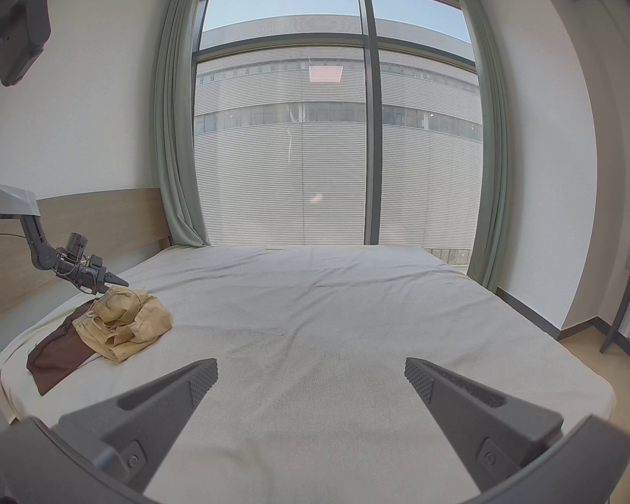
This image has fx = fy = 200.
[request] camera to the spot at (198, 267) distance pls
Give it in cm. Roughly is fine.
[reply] 100 cm
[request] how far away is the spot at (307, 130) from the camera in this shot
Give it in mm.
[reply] 1398 mm
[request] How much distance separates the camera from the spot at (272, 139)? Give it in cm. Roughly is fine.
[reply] 141 cm
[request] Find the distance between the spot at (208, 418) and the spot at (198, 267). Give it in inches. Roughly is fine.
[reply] 35 in
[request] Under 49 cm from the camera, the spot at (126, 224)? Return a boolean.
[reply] false
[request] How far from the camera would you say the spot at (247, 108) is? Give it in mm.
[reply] 1338 mm
